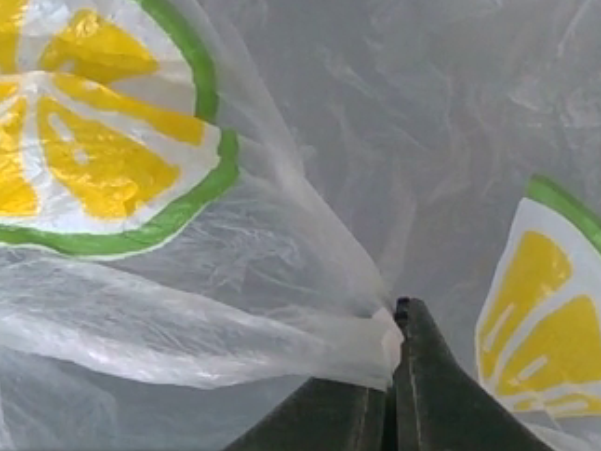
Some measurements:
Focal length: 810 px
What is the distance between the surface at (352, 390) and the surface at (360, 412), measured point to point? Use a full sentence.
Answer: In the real scene, the surface at (352, 390) and the surface at (360, 412) are separated by 0.3 in, point to point.
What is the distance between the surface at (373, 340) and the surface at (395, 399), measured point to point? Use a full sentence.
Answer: In the real scene, the surface at (373, 340) and the surface at (395, 399) are separated by 0.9 in, point to point.
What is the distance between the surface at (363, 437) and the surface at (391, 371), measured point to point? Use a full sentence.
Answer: In the real scene, the surface at (363, 437) and the surface at (391, 371) are separated by 0.9 in, point to point.
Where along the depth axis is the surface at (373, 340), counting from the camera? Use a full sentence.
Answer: From the lens, the surface at (373, 340) is about 4.6 in away.
